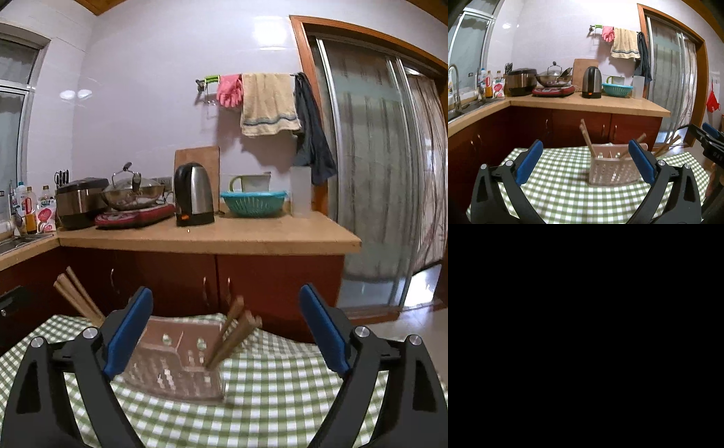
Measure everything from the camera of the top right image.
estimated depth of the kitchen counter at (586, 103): 60.0cm
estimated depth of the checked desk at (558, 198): 23.5cm
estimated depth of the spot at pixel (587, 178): 32.6cm
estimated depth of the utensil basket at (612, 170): 25.8cm
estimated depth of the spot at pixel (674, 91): 122.0cm
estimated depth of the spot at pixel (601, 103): 62.9cm
